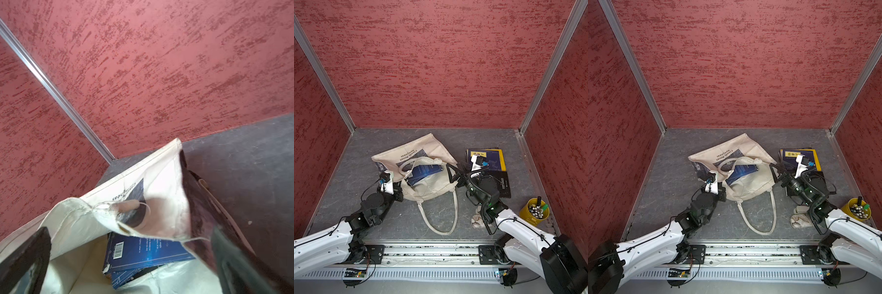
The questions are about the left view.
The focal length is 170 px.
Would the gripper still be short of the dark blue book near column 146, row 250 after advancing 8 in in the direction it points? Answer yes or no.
no
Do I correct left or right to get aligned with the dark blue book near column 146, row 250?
right
